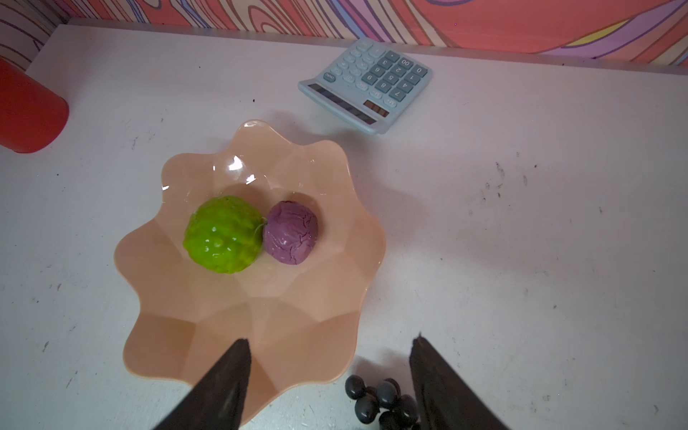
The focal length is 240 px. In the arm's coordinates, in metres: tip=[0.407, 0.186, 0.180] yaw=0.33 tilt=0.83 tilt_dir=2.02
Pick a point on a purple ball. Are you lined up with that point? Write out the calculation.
Purple ball: at (290, 232)
Spot straight below the gripper: (346, 329)
Offset right in the picture ≈ -0.049 m
Offset up in the picture ≈ 0.078 m
Picture right, in the arm's axes = (cos(yaw), sin(yaw)) = (cos(0.33), sin(0.33)) = (0.946, 0.324)
Picture up, in the arm's axes = (-sin(yaw), cos(yaw)) = (-0.324, 0.946)
Move = offset right * picture right + offset up * picture up = -0.049 * (0.946, 0.324) + 0.078 * (-0.324, 0.946) = (-0.072, 0.058) m
Target = tip + move = (0.407, 0.186) + (-0.072, 0.058) = (0.335, 0.244) m
Length of the move = sqrt((-0.072)^2 + 0.058^2) = 0.092 m
Lined up (within 0.02 m)? 0.092 >= 0.02, so no
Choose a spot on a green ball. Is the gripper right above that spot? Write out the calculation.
Green ball: at (223, 236)
Spot straight below the gripper: (346, 329)
Offset right in the picture ≈ -0.107 m
Offset up in the picture ≈ 0.073 m
Picture right, in the arm's axes = (cos(yaw), sin(yaw)) = (cos(0.33), sin(0.33)) = (0.946, 0.324)
Picture up, in the arm's axes = (-sin(yaw), cos(yaw)) = (-0.324, 0.946)
Move = offset right * picture right + offset up * picture up = -0.107 * (0.946, 0.324) + 0.073 * (-0.324, 0.946) = (-0.125, 0.034) m
Target = tip + move = (0.407, 0.186) + (-0.125, 0.034) = (0.282, 0.220) m
Length of the move = sqrt((-0.125)^2 + 0.034^2) = 0.130 m
Lined up (within 0.02 m)? 0.130 >= 0.02, so no
